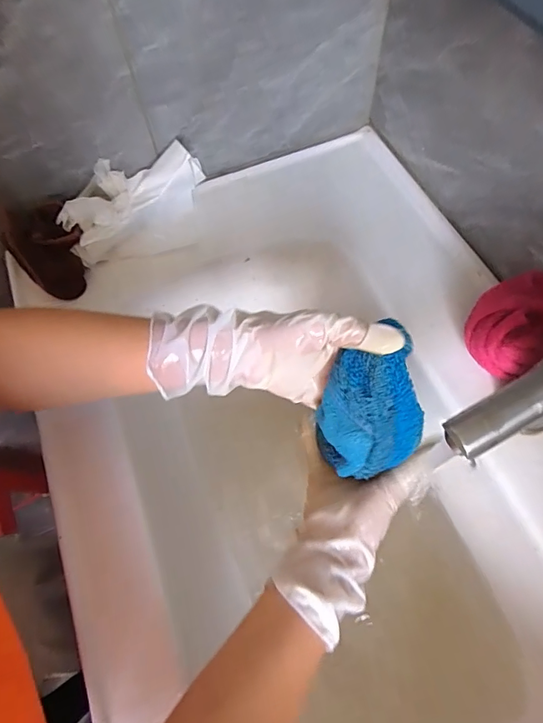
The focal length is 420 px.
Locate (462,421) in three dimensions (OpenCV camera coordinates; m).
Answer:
(0.128, 0.040, 0.284)

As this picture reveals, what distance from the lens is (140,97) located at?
424mm

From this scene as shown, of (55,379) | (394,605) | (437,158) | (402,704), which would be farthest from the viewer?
(437,158)

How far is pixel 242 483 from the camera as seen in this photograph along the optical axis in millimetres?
490

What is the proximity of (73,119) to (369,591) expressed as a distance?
1.832 feet

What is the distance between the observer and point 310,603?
29.0cm

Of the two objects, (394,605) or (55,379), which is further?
(394,605)

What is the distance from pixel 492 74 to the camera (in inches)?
14.46

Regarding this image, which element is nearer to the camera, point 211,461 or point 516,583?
point 516,583

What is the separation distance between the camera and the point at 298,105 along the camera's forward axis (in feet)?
1.626

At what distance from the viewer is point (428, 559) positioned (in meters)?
0.427

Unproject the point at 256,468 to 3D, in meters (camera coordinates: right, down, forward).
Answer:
(-0.017, 0.125, 0.495)

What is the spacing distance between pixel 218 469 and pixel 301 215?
0.313m

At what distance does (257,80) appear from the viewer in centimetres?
45.2

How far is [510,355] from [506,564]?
194 mm

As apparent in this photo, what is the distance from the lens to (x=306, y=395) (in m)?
0.347

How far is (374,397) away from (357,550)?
123 mm

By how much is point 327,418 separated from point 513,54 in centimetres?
32.7

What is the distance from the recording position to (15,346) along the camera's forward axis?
0.289 meters

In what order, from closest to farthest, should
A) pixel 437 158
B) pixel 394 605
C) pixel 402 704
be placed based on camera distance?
pixel 402 704 → pixel 394 605 → pixel 437 158

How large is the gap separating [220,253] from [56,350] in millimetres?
246

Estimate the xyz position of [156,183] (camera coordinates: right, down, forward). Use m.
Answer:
(-0.125, -0.194, 0.462)

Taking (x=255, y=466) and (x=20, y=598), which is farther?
(x=255, y=466)
